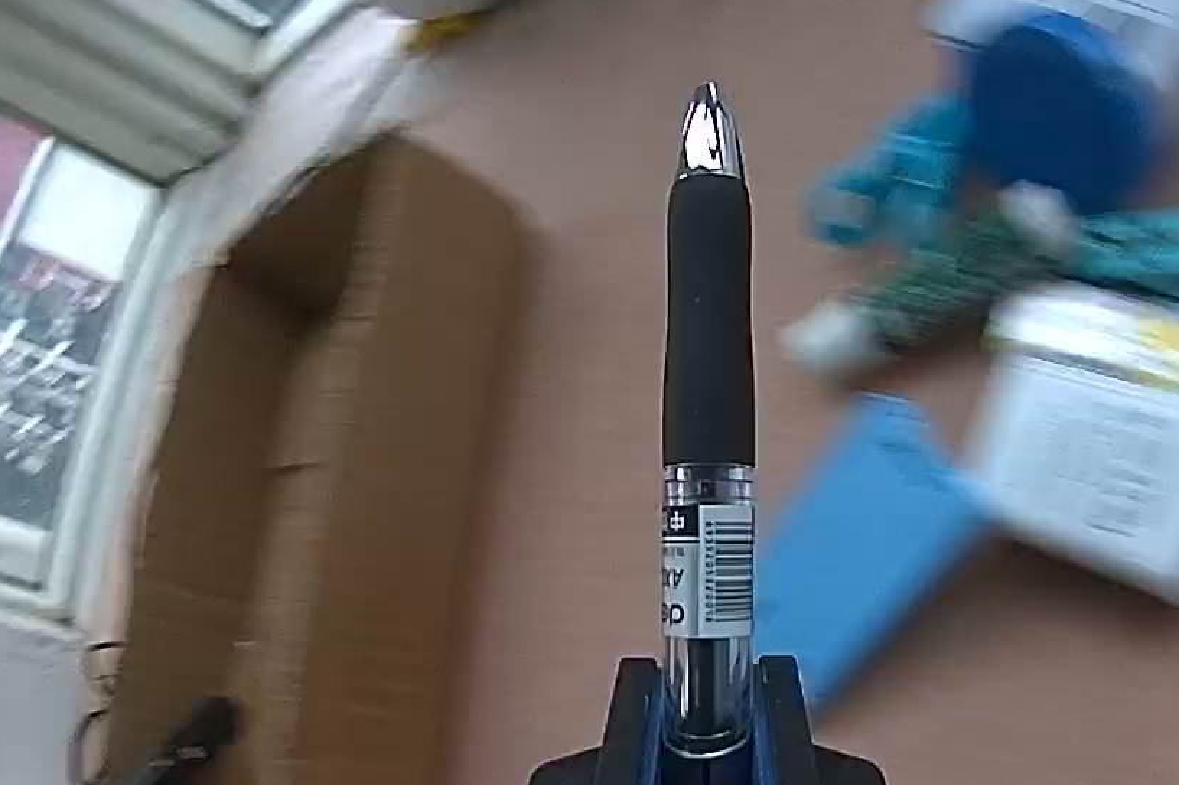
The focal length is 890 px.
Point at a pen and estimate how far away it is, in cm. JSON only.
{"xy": [712, 354], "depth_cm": 10.5}
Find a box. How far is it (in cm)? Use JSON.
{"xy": [310, 502], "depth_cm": 22.3}
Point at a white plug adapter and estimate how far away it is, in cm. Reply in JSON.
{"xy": [1104, 471], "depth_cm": 14.8}
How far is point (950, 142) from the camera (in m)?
0.202
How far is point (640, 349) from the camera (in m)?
0.261
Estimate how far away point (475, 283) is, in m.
0.281
